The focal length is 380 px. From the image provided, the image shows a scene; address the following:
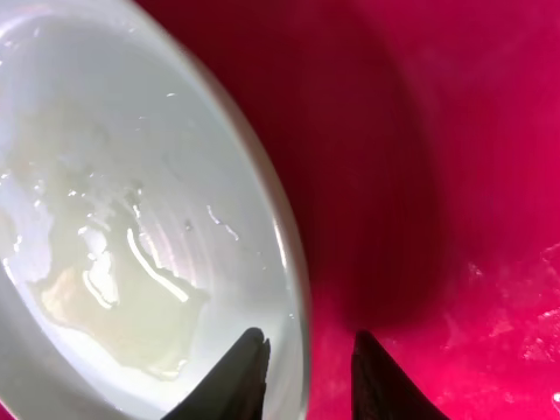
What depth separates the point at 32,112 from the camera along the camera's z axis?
126mm

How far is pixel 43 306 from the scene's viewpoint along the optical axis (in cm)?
16.1

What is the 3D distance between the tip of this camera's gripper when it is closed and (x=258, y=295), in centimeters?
1.9

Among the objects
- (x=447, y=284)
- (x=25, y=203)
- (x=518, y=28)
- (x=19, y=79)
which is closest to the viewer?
(x=518, y=28)

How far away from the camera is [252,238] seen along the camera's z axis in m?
0.100

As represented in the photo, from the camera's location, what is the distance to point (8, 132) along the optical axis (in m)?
0.136

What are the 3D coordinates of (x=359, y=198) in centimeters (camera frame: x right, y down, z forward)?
(2.0, -0.3, 9.2)

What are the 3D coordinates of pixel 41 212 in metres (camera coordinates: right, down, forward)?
(-0.086, 0.001, 0.141)

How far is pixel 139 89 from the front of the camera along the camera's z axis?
102 mm

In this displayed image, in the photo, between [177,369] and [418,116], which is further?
[177,369]

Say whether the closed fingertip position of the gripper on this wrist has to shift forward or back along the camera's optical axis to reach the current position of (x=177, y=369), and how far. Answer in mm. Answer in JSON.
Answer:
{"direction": "forward", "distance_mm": 36}

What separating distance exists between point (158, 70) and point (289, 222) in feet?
0.166

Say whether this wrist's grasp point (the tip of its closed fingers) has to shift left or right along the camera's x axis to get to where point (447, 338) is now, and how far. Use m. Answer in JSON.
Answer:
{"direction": "right", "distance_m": 0.035}

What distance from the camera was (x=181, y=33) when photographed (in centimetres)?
10.2

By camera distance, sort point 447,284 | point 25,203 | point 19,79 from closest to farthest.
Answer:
point 447,284
point 19,79
point 25,203

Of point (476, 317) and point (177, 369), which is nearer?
point (476, 317)

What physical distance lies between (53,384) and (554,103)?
20.3 centimetres

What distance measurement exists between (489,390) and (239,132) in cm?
8.8

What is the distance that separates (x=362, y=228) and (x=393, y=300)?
2.0cm

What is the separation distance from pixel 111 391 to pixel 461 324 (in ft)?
0.452

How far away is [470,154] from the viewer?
77mm

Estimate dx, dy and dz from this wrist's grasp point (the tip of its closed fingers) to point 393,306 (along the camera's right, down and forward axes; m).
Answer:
(0.023, -0.010, 0.001)

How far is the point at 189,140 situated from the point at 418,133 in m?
0.057

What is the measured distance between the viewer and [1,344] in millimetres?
174

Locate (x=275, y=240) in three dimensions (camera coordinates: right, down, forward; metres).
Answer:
(-0.001, 0.008, 0.097)

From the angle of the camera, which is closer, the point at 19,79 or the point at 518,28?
the point at 518,28

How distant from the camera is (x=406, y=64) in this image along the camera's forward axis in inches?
3.08
